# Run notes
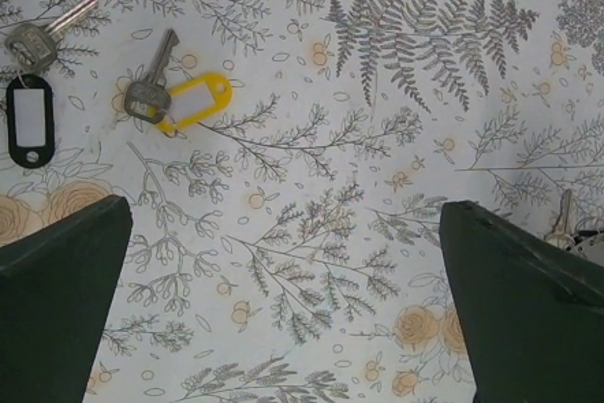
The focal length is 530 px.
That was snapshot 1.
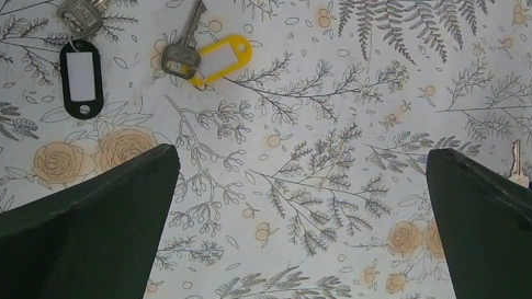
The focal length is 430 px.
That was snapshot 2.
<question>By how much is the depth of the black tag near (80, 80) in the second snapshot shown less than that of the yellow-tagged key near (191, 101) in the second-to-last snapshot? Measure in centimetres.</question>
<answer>4.0 cm.</answer>
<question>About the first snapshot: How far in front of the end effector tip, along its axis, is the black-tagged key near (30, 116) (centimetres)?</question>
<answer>10.4 cm.</answer>
